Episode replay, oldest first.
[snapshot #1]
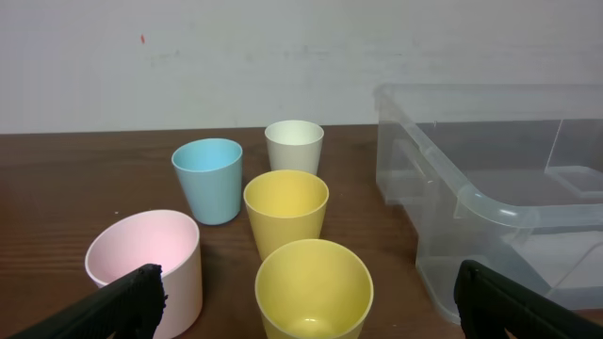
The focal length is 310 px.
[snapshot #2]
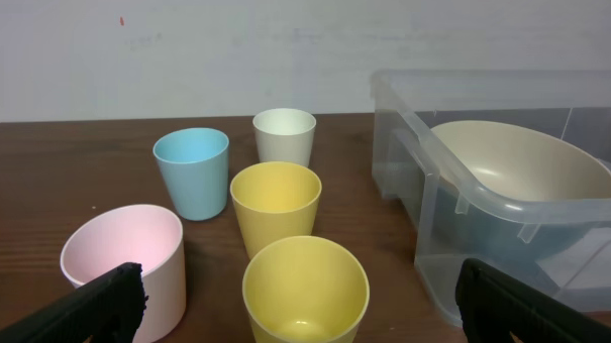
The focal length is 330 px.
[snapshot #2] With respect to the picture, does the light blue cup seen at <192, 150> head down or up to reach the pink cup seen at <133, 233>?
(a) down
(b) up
a
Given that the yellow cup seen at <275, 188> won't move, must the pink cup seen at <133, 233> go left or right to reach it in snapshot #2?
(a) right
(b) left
a
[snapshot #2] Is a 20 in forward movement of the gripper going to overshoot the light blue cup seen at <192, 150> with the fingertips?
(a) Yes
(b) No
a
